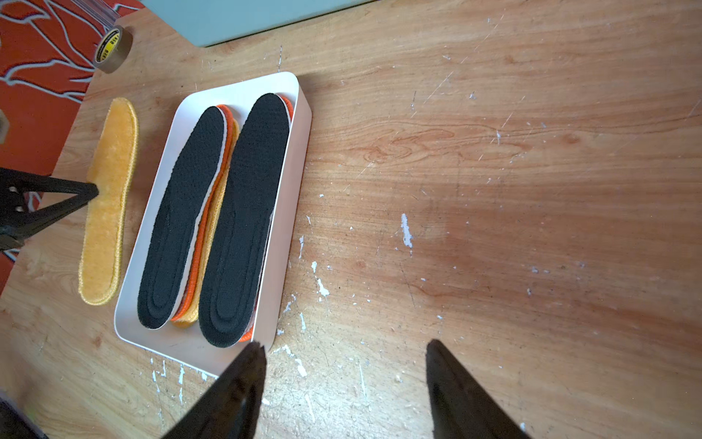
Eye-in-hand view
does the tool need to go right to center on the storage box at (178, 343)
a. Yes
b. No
b
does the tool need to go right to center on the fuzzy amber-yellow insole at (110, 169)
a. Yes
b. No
b
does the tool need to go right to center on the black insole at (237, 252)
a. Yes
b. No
b
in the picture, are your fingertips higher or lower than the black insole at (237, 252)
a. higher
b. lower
b
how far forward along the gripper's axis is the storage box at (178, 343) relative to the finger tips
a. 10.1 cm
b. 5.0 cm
a
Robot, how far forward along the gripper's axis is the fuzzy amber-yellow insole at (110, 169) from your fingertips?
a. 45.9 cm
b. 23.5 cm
b
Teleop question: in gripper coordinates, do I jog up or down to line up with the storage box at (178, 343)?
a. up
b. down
b
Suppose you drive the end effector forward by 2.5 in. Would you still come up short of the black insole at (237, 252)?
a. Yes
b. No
a
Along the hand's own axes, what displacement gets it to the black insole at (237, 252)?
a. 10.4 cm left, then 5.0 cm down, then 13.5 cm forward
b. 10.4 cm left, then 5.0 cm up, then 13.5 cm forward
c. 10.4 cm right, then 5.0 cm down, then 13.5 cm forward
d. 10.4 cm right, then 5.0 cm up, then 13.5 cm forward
a
